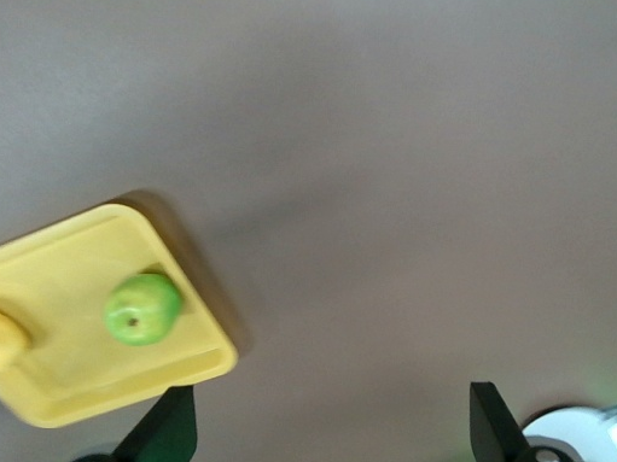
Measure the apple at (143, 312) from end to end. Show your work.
Actual size ≈ 8.0 cm
Endpoints: (143, 274), (143, 344)
Size in pixels = 344 - 274 = 70 px
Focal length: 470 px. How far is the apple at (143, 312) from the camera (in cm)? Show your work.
Depth = focal length · actual size / size in pixels = 470 · 8.0 / 70 = 53.7 cm
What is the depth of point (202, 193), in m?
0.528
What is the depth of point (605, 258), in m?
0.572
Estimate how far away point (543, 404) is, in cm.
68.5
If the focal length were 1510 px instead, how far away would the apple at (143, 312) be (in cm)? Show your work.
Depth = focal length · actual size / size in pixels = 1510 · 8.0 / 70 = 172.6 cm
